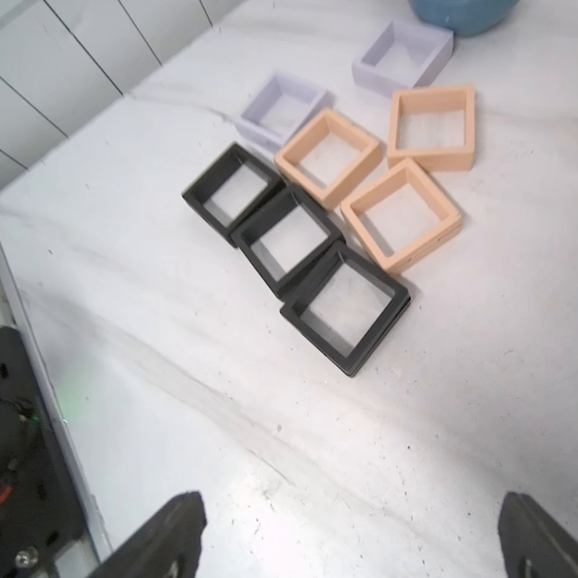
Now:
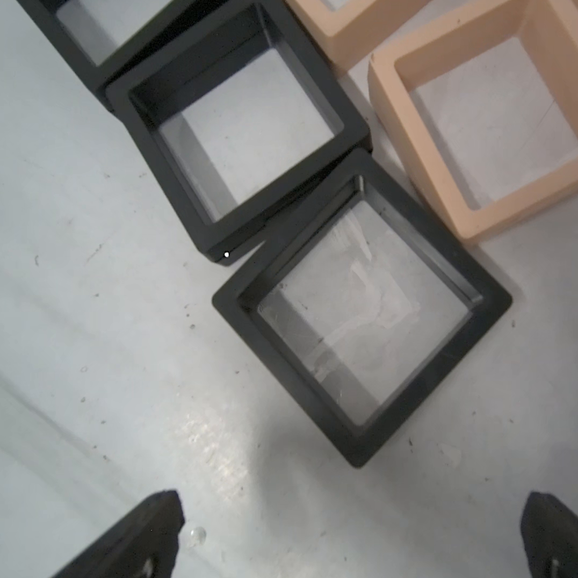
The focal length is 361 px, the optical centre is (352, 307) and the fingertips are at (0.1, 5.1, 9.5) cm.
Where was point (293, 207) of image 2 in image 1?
[311, 270]
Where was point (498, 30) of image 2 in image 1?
[398, 183]
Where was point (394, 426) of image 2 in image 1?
[364, 356]
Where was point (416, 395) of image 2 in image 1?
[370, 336]
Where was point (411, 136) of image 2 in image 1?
[359, 232]
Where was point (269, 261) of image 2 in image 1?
[303, 293]
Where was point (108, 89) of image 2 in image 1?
[231, 235]
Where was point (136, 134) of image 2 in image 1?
[244, 250]
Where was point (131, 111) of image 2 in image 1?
[242, 242]
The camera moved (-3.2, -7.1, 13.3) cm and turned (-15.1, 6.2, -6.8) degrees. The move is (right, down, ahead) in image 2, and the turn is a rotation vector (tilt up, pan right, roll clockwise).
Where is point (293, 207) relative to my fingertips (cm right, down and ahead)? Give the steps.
Same point in image 1: (311, 270)
Lens distortion: small
Without the rotation = (311, 270) rotated by (15.1, -6.2, 6.8) degrees = (278, 160)
Parallax in y = 160 - 207 = -47 px
Pixels from centre = 160 - 307 = -147 px
Depth = (focal length * move down - pixels from centre * move ahead) / parallax = (361 * (-7.1) - (-147) * 13.3) / (-47) = (-2563.1 - (-1955.1)) / (-47) = -608 / (-47) = 12.9 cm
Right of the camera ~ -2.1 cm
Down from the camera ~ -3.3 cm
From the fingertips = (right, down, depth) - fingertips = (-2.1, -3.3, 12.9) - (0.1, 5.1, 9.5) = (-2.2, -8.4, 3.4) cm
Between the fingers? no
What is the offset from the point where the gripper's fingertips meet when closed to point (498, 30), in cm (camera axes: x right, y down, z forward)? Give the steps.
Same point in image 1: (398, 183)
Lens distortion: small
Without the rotation = (398, 183) rotated by (15.1, -6.2, 6.8) degrees = (384, 71)
Parallax in x = 384 - 498 = -114 px
Pixels from centre = 384 - 352 = 32 px
Depth = (focal length * move right - pixels from centre * move ahead) / parallax = (361 * (-3.2) - 32 * 13.3) / (-114) = (-1155.2 - 425.6) / (-114) = -1580.8 / (-114) = 13.9 cm
Right of the camera ~ 5.7 cm
Down from the camera ~ -10.0 cm
From the fingertips = (right, down, depth) - fingertips = (5.7, -10.0, 13.9) - (0.1, 5.1, 9.5) = (5.6, -15.1, 4.4) cm
Between the fingers? no
